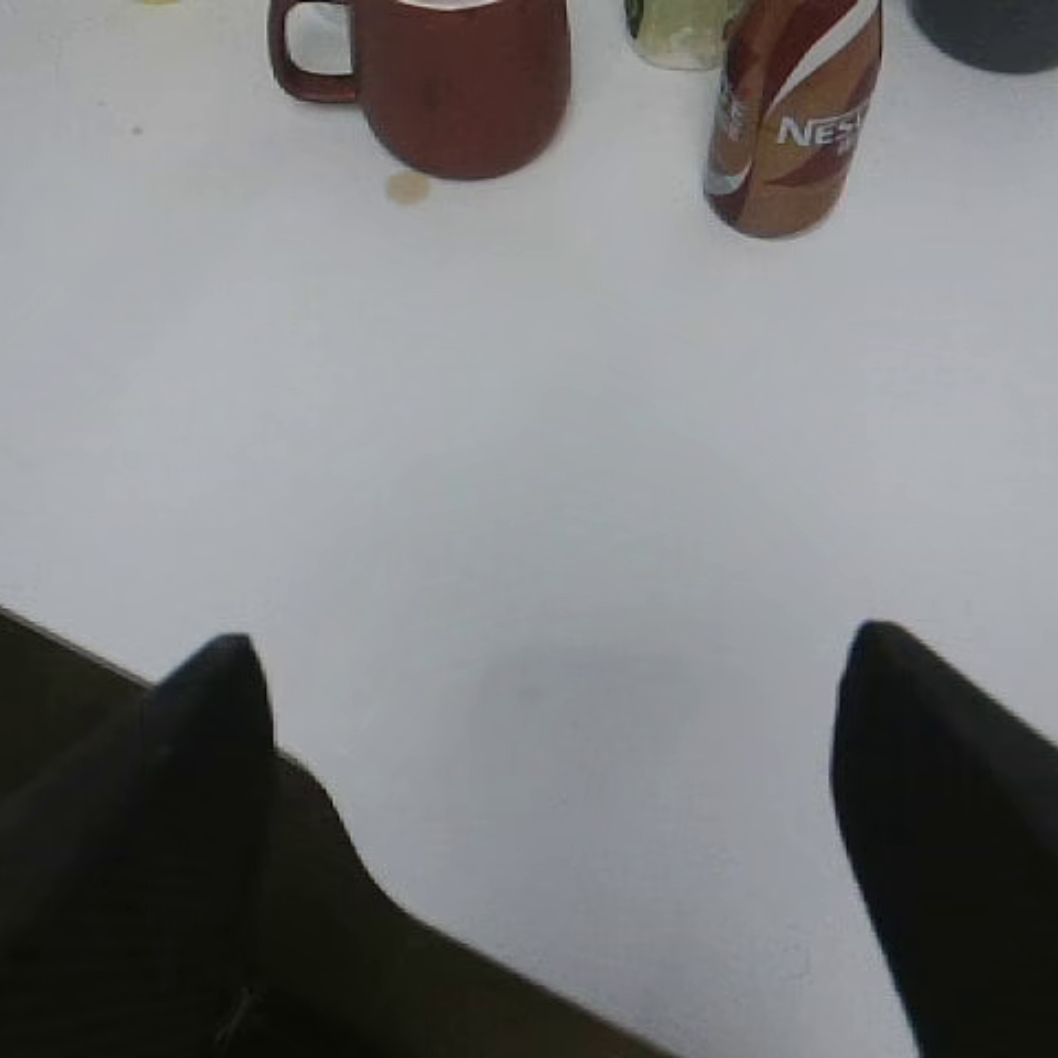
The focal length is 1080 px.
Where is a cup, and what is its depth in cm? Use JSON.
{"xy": [461, 82], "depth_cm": 40.7}
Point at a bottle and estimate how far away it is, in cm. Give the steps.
Pixel: (803, 56)
Endpoints: (720, 102), (861, 125)
Span in the image = √((861 − 720)² + (125 − 102)²) = 143 px
Real span ≈ 5.1 cm
Distance from the camera = focal length × real span / span in the image = 1080 × 5.1 / 143 = 38.5 cm
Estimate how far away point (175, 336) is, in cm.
41.7
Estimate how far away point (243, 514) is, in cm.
38.0
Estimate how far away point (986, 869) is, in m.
0.087
